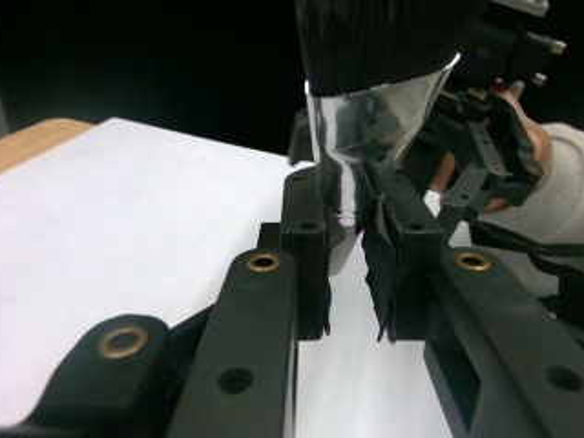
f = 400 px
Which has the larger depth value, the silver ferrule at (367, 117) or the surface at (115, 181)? The surface at (115, 181)
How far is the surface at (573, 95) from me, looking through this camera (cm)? 68.6 cm
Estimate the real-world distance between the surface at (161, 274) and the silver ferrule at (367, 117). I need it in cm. 30.2 cm
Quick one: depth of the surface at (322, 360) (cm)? 28.3 cm
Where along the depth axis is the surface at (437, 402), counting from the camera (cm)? 26.3 cm
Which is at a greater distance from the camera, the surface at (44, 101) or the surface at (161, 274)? The surface at (44, 101)
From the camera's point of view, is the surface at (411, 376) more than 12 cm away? Yes
